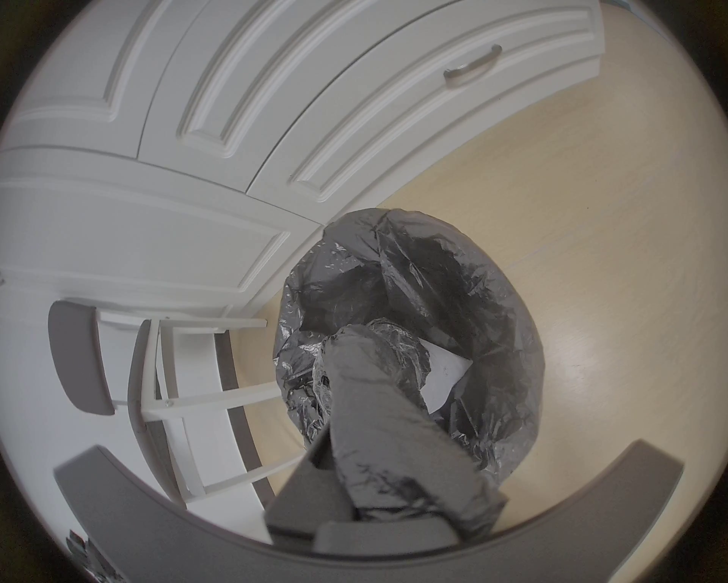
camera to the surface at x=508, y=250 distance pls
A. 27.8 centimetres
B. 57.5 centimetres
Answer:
A
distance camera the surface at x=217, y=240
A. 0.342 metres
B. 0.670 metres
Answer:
A
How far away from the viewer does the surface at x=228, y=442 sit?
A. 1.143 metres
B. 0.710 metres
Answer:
B
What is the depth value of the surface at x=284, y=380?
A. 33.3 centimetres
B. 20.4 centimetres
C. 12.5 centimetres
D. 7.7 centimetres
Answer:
B
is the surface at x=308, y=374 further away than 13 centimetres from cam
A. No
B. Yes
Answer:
B
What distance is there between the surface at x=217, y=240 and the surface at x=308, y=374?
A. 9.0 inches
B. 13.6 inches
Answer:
B
